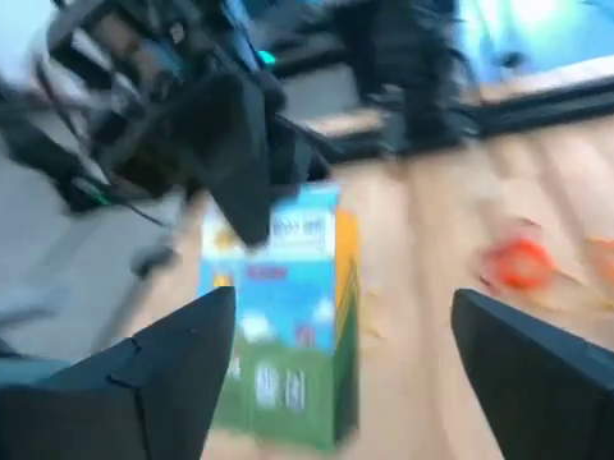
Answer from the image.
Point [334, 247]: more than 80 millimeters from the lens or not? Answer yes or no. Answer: yes
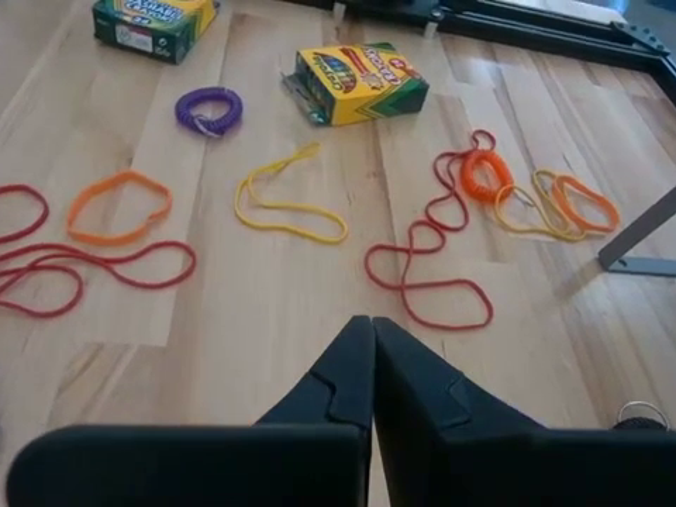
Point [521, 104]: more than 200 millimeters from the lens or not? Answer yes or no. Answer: yes
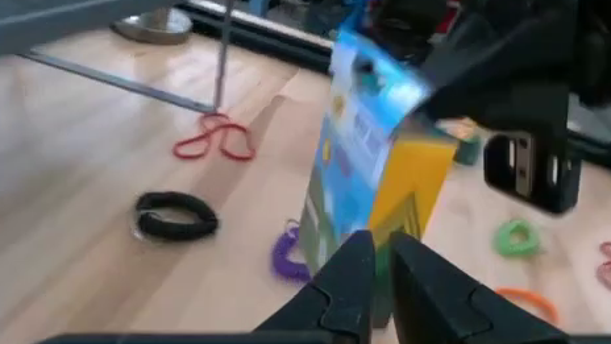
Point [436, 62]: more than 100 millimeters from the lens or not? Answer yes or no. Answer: yes
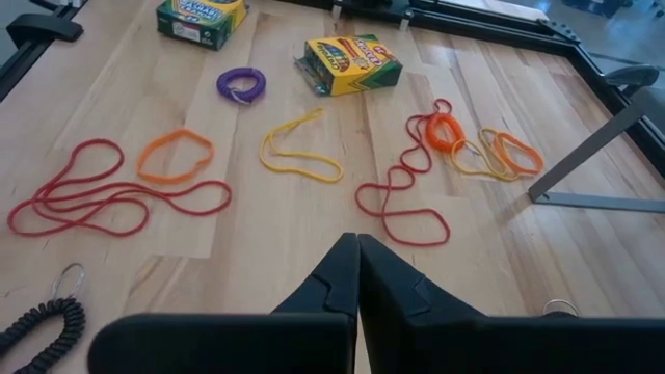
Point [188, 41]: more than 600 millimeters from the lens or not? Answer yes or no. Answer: no
